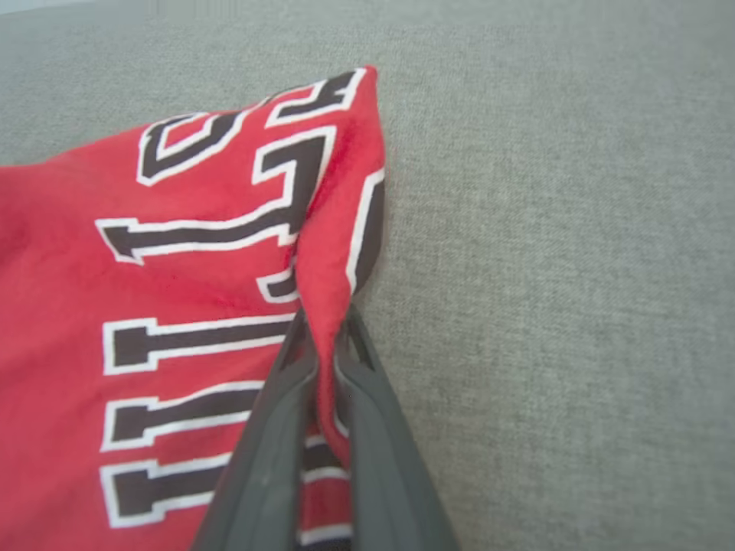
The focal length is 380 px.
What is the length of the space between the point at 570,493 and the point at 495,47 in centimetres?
17.7

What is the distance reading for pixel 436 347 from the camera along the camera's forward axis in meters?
0.107

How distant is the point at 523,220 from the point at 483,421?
0.214ft

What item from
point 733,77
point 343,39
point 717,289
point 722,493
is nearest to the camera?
point 722,493

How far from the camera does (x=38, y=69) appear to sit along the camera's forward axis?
0.746 feet

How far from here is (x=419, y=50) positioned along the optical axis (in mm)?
181

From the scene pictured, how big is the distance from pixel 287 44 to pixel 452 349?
0.181 m

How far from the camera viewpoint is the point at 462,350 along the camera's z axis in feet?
0.347

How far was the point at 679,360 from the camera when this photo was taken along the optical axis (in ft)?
0.328

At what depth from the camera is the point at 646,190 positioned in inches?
5.01

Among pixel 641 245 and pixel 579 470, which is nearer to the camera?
pixel 579 470

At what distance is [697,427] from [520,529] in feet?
0.167

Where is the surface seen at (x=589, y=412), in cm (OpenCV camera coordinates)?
(5.6, 3.5, 9.6)

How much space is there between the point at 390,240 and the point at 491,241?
0.104 feet

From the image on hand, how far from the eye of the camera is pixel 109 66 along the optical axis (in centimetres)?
21.3

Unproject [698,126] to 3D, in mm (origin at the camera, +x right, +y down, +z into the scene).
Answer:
(117, -53, 140)

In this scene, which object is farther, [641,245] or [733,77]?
[733,77]

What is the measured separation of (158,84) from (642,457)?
0.249 metres

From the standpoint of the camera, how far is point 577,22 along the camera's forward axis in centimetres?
18.2

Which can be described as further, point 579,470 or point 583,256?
point 583,256

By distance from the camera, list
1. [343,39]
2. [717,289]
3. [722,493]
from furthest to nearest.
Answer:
[343,39] > [717,289] > [722,493]

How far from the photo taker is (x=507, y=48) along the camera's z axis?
17.5cm

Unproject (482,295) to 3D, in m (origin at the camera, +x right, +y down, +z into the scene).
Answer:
(0.034, 0.006, 0.113)
